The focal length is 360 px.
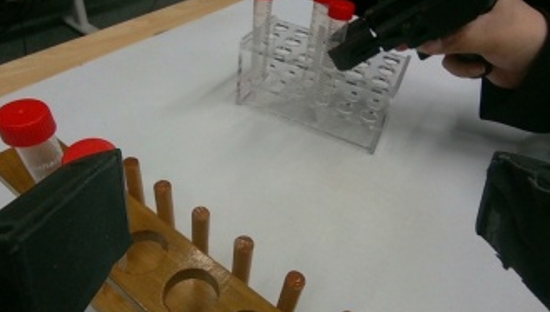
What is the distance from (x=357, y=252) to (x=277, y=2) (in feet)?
1.608

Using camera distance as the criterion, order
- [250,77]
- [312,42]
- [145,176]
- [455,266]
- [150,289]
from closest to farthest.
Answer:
[150,289] < [455,266] < [145,176] < [312,42] < [250,77]

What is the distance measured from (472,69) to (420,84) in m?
0.139

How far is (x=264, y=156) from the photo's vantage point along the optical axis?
0.341m

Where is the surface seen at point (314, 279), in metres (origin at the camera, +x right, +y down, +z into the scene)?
(0.027, 0.086, 0.254)

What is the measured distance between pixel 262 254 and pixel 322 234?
5.1cm

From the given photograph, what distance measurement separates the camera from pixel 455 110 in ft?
1.414

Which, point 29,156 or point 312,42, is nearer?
point 29,156

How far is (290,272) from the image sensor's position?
0.575ft

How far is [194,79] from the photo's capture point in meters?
0.422

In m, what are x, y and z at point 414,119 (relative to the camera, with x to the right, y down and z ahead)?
(0.157, -0.041, 0.410)

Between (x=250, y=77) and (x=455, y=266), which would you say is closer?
(x=455, y=266)

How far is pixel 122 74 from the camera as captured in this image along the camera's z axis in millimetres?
412

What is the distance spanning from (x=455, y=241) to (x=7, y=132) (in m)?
0.303

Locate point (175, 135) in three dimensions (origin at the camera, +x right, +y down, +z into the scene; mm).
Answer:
(-95, -19, 346)

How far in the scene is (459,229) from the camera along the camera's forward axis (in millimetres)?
300

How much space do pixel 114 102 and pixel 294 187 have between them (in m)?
0.210

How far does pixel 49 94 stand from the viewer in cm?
36.9

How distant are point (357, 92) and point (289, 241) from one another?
0.479ft

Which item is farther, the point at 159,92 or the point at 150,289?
the point at 159,92

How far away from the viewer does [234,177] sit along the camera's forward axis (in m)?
0.316

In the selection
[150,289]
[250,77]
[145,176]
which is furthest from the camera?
[250,77]

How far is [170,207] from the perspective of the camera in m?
0.216
